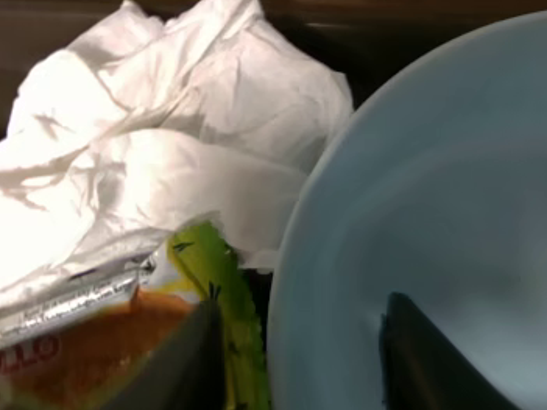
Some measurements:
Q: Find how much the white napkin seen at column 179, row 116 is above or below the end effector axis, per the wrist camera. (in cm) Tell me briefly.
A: Approximately 3.2 centimeters up.
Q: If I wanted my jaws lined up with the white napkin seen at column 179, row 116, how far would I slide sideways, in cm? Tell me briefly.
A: Looks like 2.6 centimeters to the left.
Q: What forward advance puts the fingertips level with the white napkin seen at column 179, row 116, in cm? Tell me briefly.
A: That'd be 3.4 centimeters.
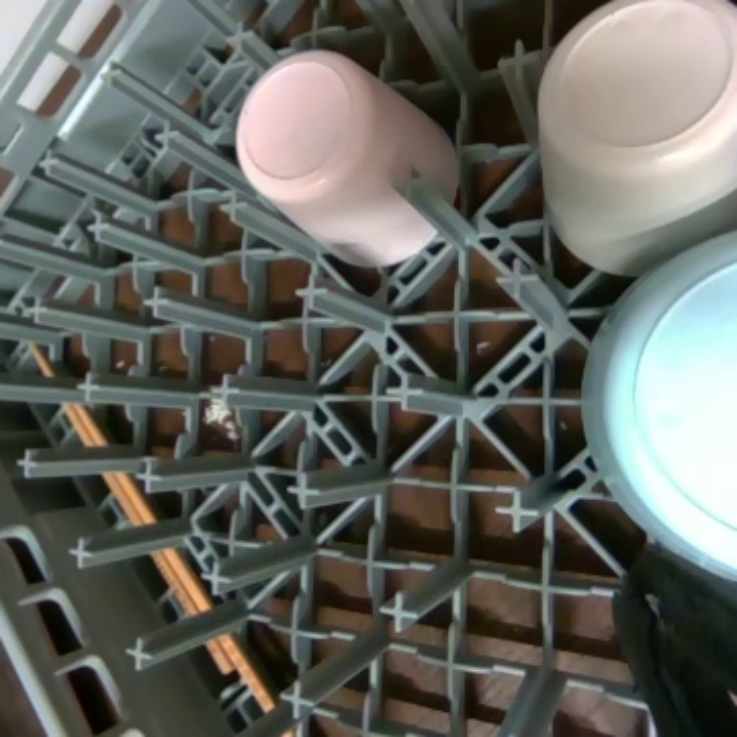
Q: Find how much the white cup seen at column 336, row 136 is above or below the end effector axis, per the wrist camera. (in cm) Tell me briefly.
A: Approximately 4.8 centimeters up.
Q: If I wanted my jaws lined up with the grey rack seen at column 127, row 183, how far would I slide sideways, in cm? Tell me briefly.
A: Looks like 9.1 centimeters to the left.
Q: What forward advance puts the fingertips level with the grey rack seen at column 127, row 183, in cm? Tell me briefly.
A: That'd be 31.9 centimeters.
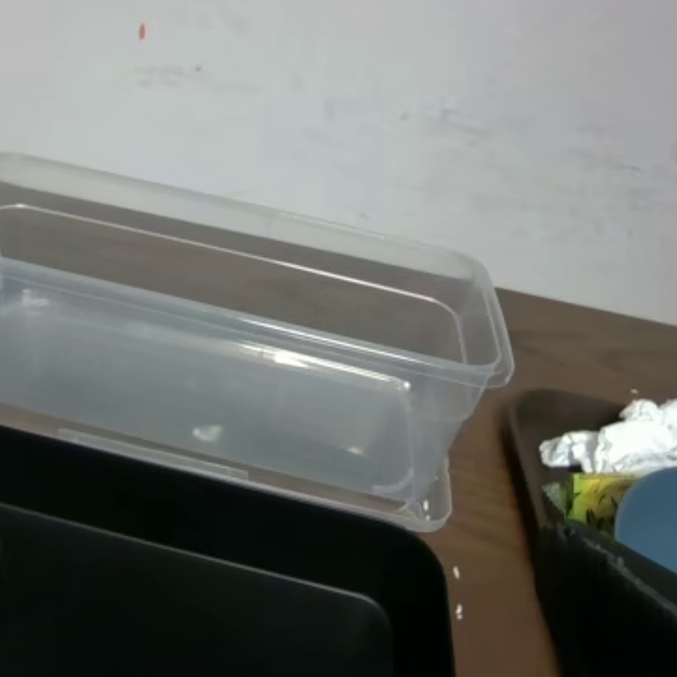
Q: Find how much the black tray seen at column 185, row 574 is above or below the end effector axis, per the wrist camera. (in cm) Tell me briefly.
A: Approximately 14.6 centimeters down.
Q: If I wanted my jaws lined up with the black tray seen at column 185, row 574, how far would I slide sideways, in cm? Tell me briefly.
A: Looks like 3.7 centimeters to the left.
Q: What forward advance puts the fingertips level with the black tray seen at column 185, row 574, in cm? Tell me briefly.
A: That'd be 13.1 centimeters.
